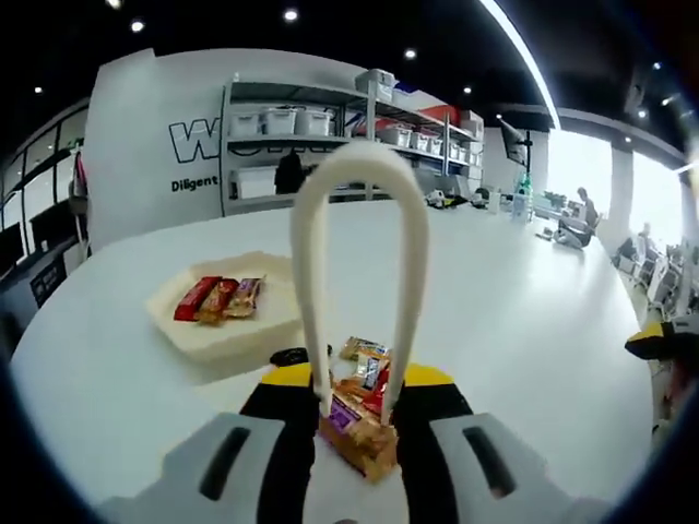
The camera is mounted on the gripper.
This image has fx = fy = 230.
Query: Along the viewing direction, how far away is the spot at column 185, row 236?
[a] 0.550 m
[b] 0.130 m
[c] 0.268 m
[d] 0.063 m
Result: [a] 0.550 m
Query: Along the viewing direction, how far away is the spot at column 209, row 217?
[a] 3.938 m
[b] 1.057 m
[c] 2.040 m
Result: [c] 2.040 m
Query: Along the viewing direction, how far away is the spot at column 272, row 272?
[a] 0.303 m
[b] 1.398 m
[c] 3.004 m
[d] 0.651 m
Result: [a] 0.303 m
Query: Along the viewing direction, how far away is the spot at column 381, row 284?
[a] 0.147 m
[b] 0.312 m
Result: [b] 0.312 m
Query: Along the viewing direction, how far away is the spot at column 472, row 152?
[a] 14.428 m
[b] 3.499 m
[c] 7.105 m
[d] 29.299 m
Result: [b] 3.499 m
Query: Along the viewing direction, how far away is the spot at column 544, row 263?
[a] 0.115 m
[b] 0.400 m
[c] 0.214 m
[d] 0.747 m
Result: [b] 0.400 m
